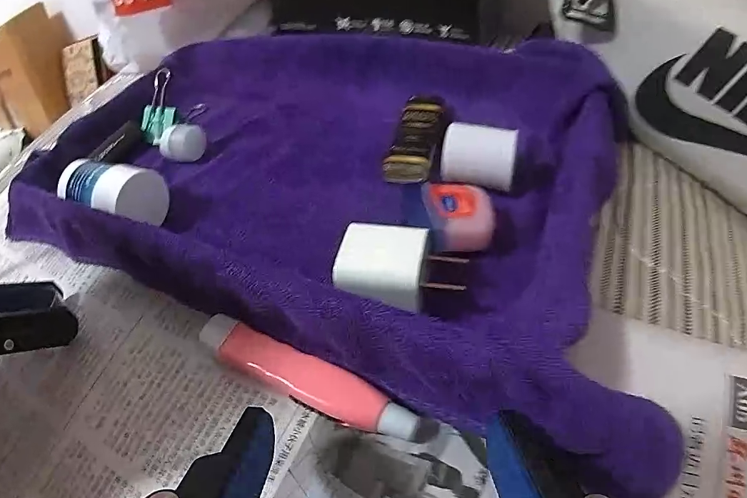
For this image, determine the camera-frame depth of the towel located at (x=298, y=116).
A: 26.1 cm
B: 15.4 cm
A
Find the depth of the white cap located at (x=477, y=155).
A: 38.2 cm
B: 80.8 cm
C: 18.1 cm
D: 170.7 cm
C
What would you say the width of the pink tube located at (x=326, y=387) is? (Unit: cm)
1.6 cm
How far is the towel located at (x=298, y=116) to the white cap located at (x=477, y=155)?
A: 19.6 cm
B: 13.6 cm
B
